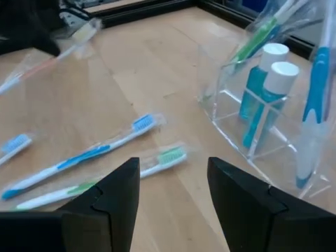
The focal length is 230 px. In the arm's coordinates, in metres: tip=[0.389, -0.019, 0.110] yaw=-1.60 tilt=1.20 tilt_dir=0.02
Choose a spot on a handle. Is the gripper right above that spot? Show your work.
Handle: at (10, 82)
Where the gripper would land: (182, 251)
Gap right in the image ≈ -0.273 m
Gap up in the image ≈ 0.274 m
Image right, in the arm's axes = (cos(yaw), sin(yaw)) = (cos(-1.60), sin(-1.60)) = (-0.029, -1.000)
Image up, in the arm's axes = (-sin(yaw), cos(yaw)) = (1.000, -0.029)
Move = gap right × image right + gap up × image up = -0.273 × (-0.029, -1.000) + 0.274 × (1.000, -0.029) = (0.282, 0.265) m
New position = tip + move = (0.389, -0.019) + (0.282, 0.265) = (0.671, 0.246) m
Distance to move = √(0.282² + 0.265²) = 0.387 m
Lined up (within 0.02 m)? 0.387 ≥ 0.02, so no
